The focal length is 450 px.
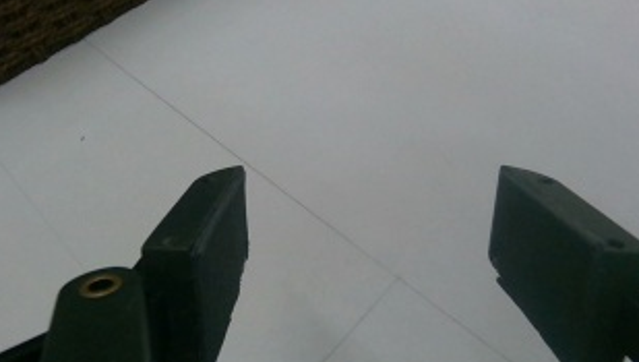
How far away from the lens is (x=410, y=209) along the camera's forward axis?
8.38 inches

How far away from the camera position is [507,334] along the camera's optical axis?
0.174 meters

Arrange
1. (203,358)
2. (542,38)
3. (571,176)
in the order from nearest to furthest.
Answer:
(203,358) < (571,176) < (542,38)

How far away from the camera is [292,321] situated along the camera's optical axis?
187mm

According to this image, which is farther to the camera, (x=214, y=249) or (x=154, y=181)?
(x=154, y=181)

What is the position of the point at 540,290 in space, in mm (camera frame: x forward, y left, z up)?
(84, -42, -21)

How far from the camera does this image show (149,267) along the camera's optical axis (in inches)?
2.81

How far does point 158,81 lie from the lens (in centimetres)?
28.8

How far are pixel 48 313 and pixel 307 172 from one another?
134 millimetres

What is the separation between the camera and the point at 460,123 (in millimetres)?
242

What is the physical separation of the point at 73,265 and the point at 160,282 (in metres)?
0.172

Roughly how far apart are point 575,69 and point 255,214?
0.658 ft

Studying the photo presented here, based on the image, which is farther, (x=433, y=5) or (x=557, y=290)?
(x=433, y=5)

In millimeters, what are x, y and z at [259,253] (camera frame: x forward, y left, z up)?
(208, 27, -33)

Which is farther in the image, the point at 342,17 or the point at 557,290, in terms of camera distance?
the point at 342,17

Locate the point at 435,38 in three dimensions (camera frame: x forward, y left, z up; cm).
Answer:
(28.6, -7.5, 9.2)

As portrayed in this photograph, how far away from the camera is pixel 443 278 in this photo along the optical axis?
0.191 metres

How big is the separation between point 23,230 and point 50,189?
0.026 metres

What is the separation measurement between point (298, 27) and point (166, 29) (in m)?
0.096

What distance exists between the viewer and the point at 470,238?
0.200 metres

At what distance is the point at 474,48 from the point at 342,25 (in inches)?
3.50

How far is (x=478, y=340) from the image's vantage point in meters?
0.174

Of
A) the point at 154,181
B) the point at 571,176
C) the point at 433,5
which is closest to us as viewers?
the point at 571,176
